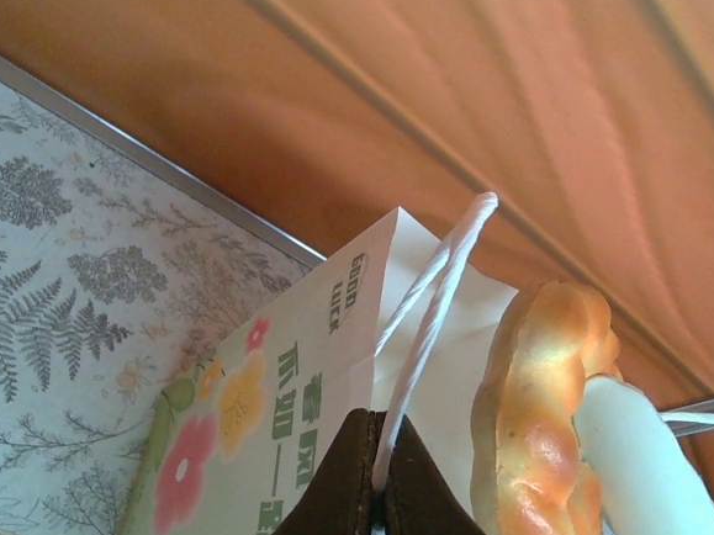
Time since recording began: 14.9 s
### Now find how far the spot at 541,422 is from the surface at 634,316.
23.9 inches.

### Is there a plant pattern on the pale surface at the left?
Yes, there is

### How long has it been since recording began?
14.9 s

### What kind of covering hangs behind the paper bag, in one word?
Curtain

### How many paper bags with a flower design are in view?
One bag

